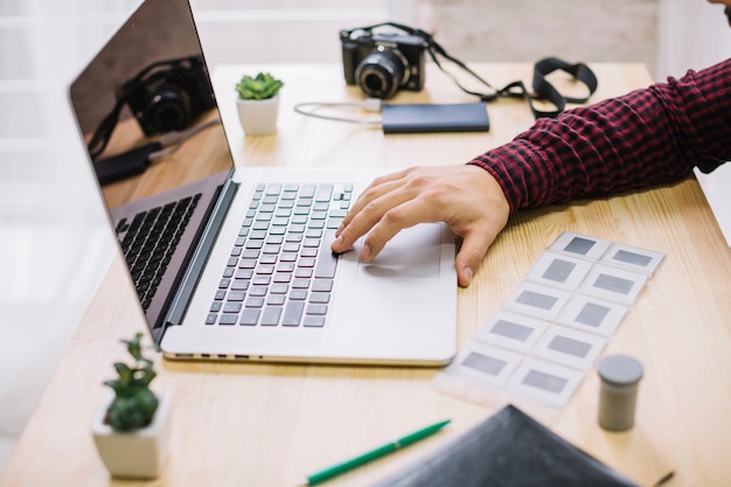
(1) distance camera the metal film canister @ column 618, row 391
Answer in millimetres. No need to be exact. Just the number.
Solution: 975
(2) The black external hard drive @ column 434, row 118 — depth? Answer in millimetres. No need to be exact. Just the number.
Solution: 1489
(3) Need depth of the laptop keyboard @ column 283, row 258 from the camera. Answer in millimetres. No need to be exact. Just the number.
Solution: 1199
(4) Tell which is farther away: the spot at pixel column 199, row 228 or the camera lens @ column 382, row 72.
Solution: camera lens @ column 382, row 72
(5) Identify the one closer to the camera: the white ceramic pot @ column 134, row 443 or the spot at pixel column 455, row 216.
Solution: white ceramic pot @ column 134, row 443
